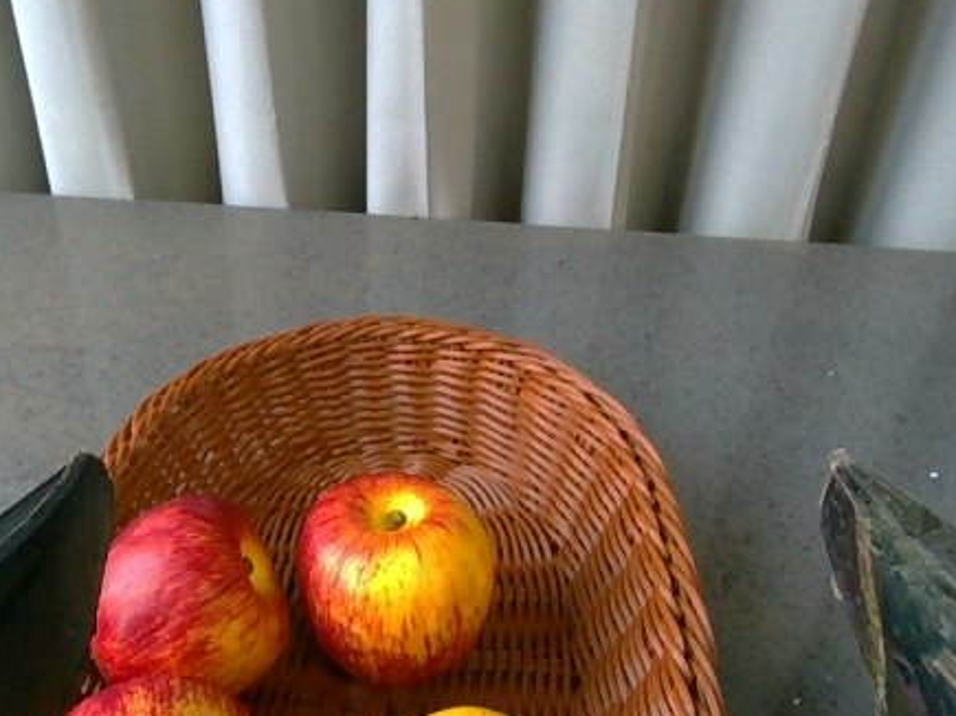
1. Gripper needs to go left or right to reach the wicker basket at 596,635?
To reach the wicker basket at 596,635, the hand has to go right.
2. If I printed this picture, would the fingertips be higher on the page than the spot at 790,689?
Yes.
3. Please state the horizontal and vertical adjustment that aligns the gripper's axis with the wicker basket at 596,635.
The alignment correction needed for the wicker basket at 596,635 in the gripper frame is 0.073 m to the right and 0.201 m down.
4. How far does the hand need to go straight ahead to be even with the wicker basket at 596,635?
The forward offset of the wicker basket at 596,635 from the gripper's fingertips along the gripper's axis is 0.142 m.
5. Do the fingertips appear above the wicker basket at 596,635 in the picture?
Yes.
